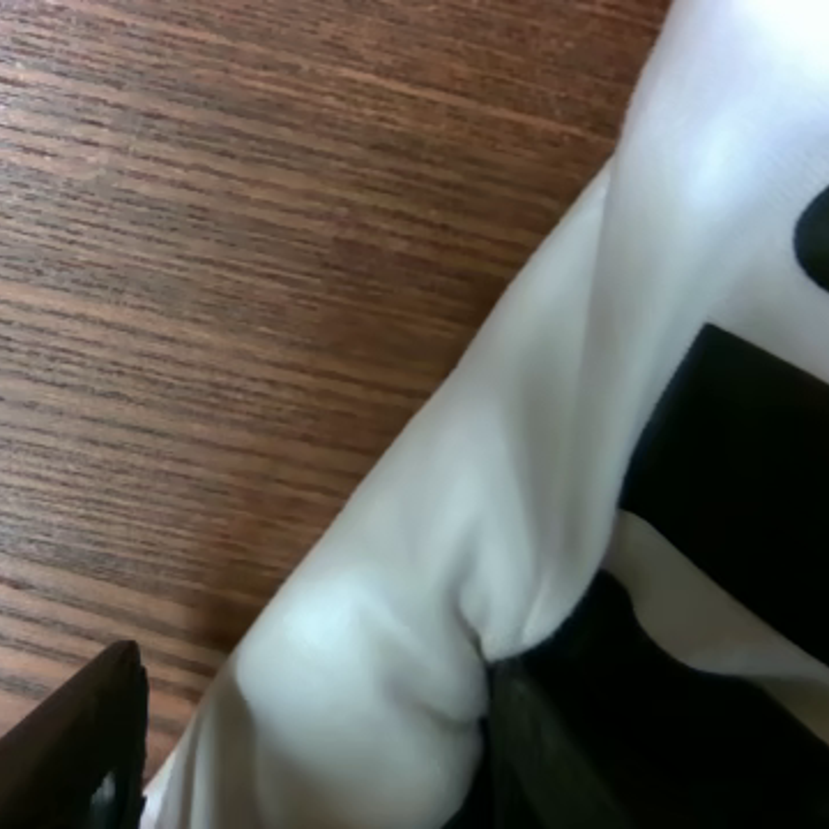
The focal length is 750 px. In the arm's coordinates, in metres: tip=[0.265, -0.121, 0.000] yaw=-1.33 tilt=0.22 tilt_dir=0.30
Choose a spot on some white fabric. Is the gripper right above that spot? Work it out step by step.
White fabric: at (440, 579)
Spot straight below the gripper: (314, 680)
Gap right in the picture ≈ 0.015 m
Gap up in the picture ≈ 0.017 m
Picture right, in the arm's axes = (cos(yaw), sin(yaw)) = (cos(-1.33), sin(-1.33)) = (0.238, -0.971)
Picture up, in the arm's axes = (-sin(yaw), cos(yaw)) = (0.971, 0.238)
Move = gap right × picture right + gap up × picture up = 0.015 × (0.238, -0.971) + 0.017 × (0.971, 0.238) = (0.020, -0.011) m
New position = tip + move = (0.265, -0.121) + (0.020, -0.011) = (0.285, -0.132) m
Distance to move = √(0.020² + (-0.011)²) = 0.023 m
Lined up (within 0.02 m)? 0.023 ≥ 0.02, so no
